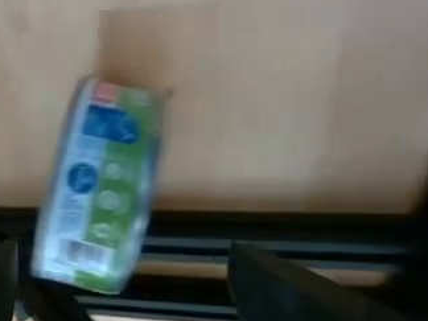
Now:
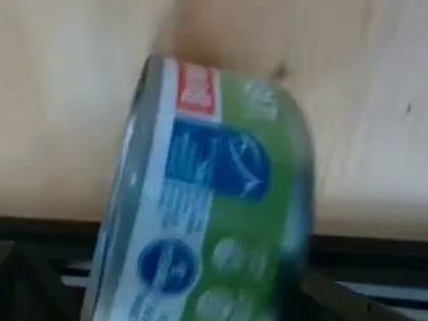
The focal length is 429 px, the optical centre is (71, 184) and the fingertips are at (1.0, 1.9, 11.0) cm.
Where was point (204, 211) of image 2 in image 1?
[102, 150]
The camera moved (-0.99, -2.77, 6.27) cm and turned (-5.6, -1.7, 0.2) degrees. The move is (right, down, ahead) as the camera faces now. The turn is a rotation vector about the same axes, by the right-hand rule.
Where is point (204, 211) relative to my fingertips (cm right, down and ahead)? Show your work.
Match in image 1: (102, 150)
Lens distortion: small
Corrected for the turn = (102, 150) rotated by (5.6, 1.7, -0.2) degrees = (115, 107)
Parallax in y = 107 - 211 = -104 px
Pixels from centre = 107 - 184 = -77 px
Depth = (focal length × move down - pixels from centre × move ahead) / parallax = (429 × (-2.77) - (-77) × 6.27) / (-104) = (-1188.33 - (-482.79)) / (-104) = -705.54 / (-104) = 6.8 cm
Right of the camera = (x - centre x) × depth / focal length = (204 - 71) × 6.8 / 429 = 2.1 cm
Down from the camera = (y - centre y) × depth / focal length = (211 - 184) × 6.8 / 429 = 0.4 cm
Offset = (right, down, depth) - fingertips = (2.1, 0.4, 6.8) - (1.0, 1.9, 11.0) = (1.1, -1.5, -4.2) cm
Would closing now pinch that exact spot? no
